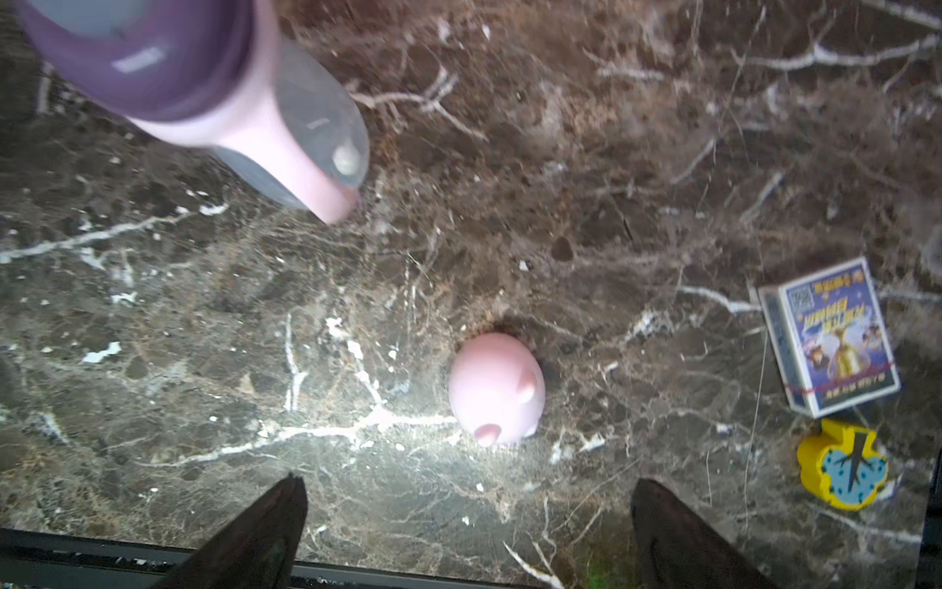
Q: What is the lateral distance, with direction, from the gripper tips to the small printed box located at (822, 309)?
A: right by 0.239 metres
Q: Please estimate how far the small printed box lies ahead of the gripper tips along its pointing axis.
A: 0.137 metres
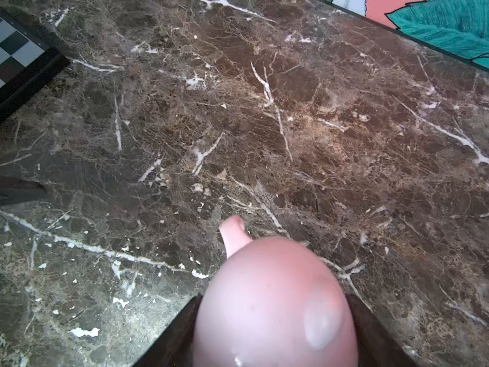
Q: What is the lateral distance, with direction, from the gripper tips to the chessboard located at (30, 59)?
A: left by 0.341 metres
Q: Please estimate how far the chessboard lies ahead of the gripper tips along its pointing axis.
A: 0.269 metres
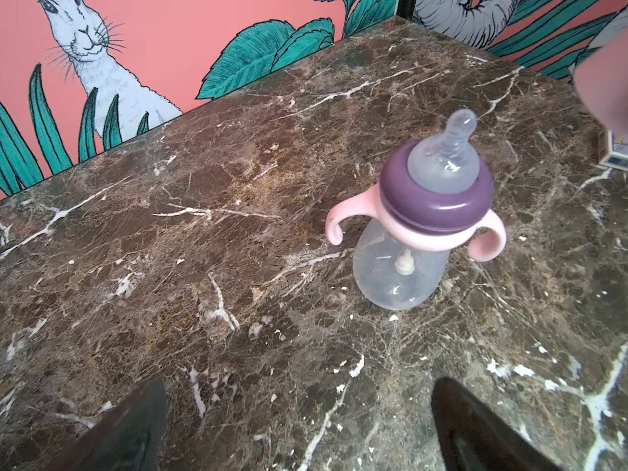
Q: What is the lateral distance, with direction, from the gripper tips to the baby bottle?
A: right by 0.078 metres
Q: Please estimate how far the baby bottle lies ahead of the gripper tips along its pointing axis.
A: 0.087 metres
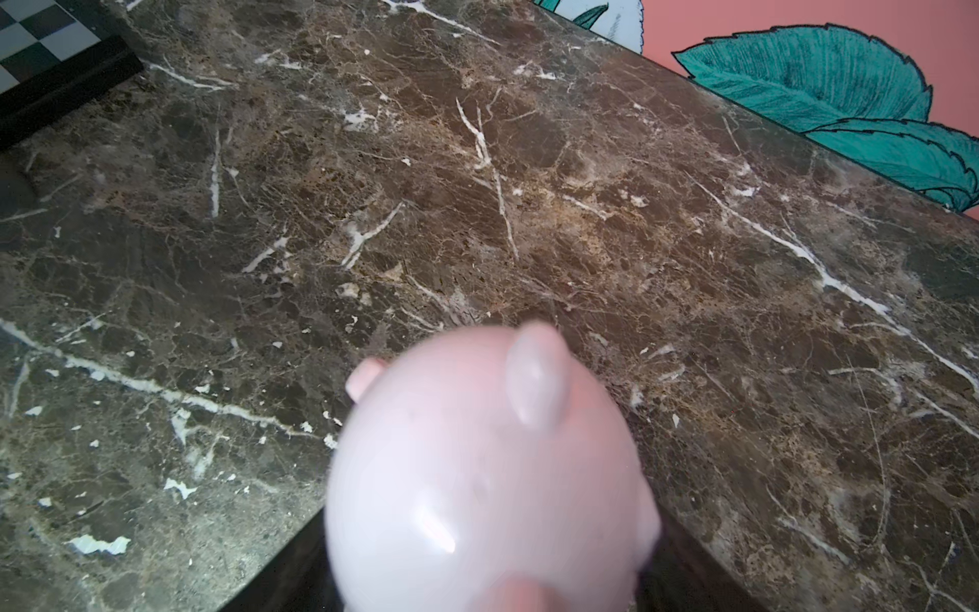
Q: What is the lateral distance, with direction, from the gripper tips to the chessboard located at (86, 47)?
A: left by 0.325 metres
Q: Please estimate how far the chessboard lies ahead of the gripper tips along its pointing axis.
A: 0.274 metres
